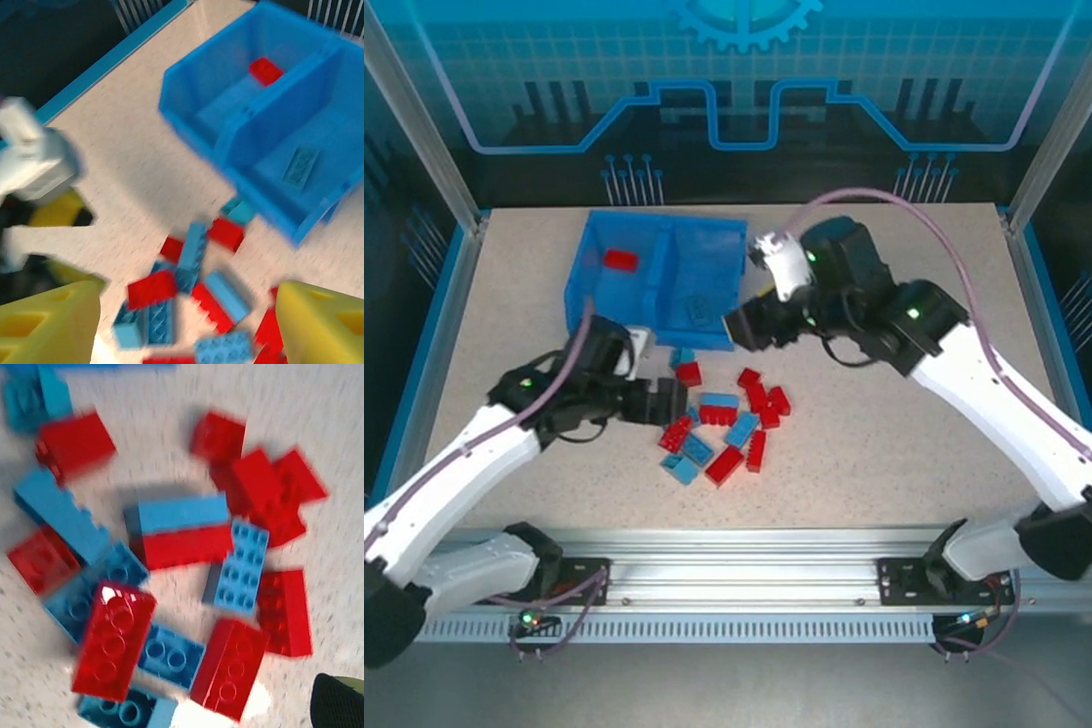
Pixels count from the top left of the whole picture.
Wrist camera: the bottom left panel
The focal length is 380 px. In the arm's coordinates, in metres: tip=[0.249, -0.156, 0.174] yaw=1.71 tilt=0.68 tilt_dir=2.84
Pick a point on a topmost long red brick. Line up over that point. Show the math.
Topmost long red brick: at (113, 640)
Spot straight below the gripper: (64, 639)
Offset right in the picture ≈ 0.022 m
Offset up in the picture ≈ 0.002 m
Picture right, in the arm's axes = (cos(yaw), sin(yaw)) = (cos(1.71), sin(1.71)) = (-0.139, 0.990)
Picture up, in the arm's axes = (-sin(yaw), cos(yaw)) = (-0.990, -0.139)
Move = offset right * picture right + offset up * picture up = 0.022 * (-0.139, 0.990) + 0.002 * (-0.990, -0.139) = (-0.005, 0.022) m
Goal = tip + move = (0.249, -0.156) + (-0.005, 0.022) = (0.244, -0.134) m
Distance to move = sqrt((-0.005)^2 + 0.022^2) = 0.023 m
Lined up to begin with (within 0.02 m)? 0.023 >= 0.02, so no
